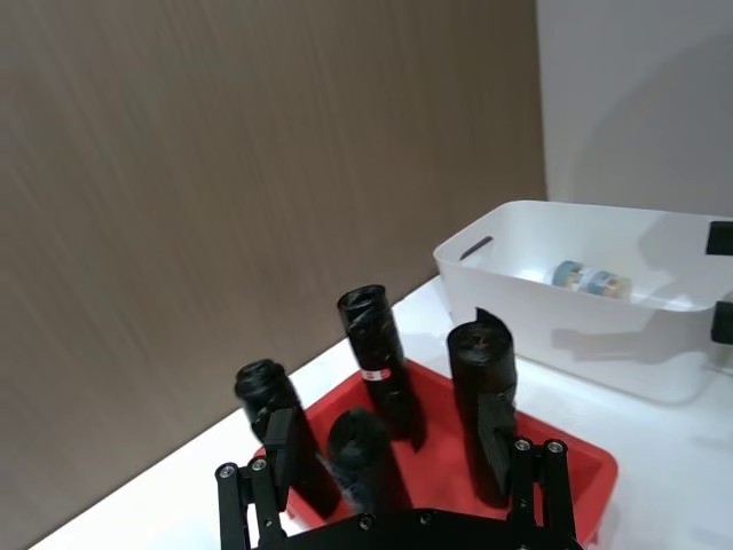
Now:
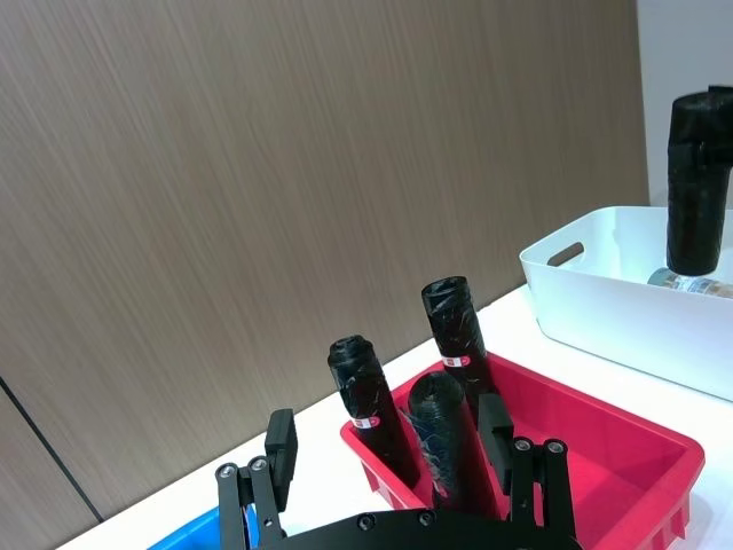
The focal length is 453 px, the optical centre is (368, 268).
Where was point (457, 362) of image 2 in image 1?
[377, 376]
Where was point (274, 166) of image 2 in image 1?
[161, 155]
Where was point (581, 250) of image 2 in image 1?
[490, 241]
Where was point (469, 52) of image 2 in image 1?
[381, 32]
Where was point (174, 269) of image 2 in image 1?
[36, 281]
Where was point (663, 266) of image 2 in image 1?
[568, 259]
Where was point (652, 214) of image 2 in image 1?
[556, 210]
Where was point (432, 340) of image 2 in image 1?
[346, 344]
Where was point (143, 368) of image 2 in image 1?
out of view
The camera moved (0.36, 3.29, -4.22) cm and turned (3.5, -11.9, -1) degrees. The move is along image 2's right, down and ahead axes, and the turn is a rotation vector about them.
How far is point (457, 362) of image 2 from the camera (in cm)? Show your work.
In image 1: (377, 376)
Lens distortion: small
Corrected for the turn = (377, 376) rotated by (-3.5, 11.9, 1) degrees = (472, 410)
Shift in y = 410 - 362 = 48 px
Pixels from centre = 410 - 268 = 142 px
Depth = (focal length * move down - pixels from centre * move ahead) / shift = (453 * 3.29 - 142 * (-4.22)) / 48 = (1490.37 - (-599.24)) / 48 = 2089.61 / 48 = 43.5 cm
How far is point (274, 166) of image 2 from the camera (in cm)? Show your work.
In image 1: (161, 155)
Lens distortion: small
Corrected for the turn = (161, 155) rotated by (-3.5, 11.9, 1) degrees = (270, 188)
Shift in y = 188 - 166 = 22 px
Pixels from centre = 188 - 268 = -80 px
Depth = (focal length * move down - pixels from centre * move ahead) / shift = (453 * 3.29 - (-80) * (-4.22)) / 22 = (1490.37 - 337.6) / 22 = 1152.77 / 22 = 52.4 cm
